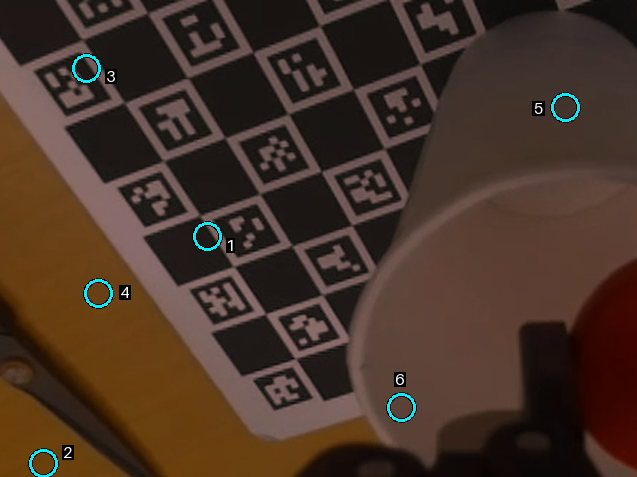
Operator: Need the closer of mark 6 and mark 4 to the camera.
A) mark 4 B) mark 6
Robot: B) mark 6
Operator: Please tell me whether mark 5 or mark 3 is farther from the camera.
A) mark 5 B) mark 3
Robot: B) mark 3
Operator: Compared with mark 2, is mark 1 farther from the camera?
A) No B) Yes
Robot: A) No
